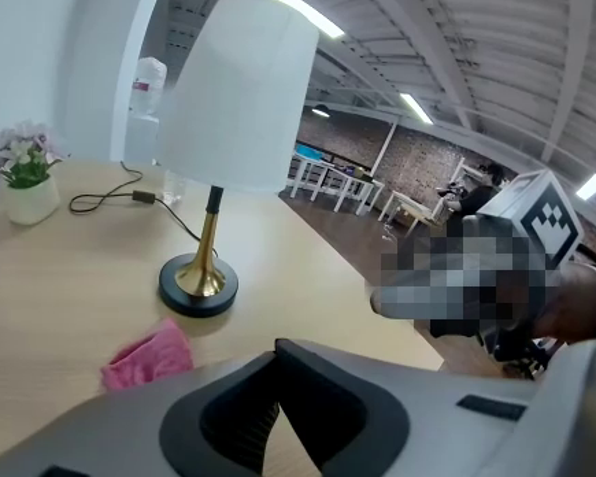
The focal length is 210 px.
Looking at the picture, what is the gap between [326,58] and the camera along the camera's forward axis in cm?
353.7

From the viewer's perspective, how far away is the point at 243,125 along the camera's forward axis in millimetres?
159

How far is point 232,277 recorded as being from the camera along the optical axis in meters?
0.350

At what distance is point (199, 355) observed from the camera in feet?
0.753

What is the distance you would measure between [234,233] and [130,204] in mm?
297

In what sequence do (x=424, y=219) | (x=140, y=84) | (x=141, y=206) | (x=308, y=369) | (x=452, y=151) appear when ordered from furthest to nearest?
(x=452, y=151)
(x=424, y=219)
(x=140, y=84)
(x=141, y=206)
(x=308, y=369)

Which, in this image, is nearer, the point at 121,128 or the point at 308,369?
the point at 308,369

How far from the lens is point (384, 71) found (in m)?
3.467

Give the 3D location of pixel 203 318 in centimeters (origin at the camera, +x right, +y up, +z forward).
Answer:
(-14.0, -12.3, 27.9)

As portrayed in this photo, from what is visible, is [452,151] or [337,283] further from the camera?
[452,151]

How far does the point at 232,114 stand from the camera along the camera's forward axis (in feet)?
0.497

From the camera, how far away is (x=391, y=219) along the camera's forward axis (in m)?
4.966

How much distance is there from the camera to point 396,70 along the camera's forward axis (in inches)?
125.21

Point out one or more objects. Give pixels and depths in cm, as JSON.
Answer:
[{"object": "lamp", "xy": [237, 95], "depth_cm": 14.6}, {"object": "cloth", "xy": [147, 358], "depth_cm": 16.5}]

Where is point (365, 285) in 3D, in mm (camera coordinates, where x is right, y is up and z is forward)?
(180, -126, 537)

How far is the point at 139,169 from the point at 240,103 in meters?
0.754

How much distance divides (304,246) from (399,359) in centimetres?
37.9

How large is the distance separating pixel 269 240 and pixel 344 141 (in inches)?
249.08
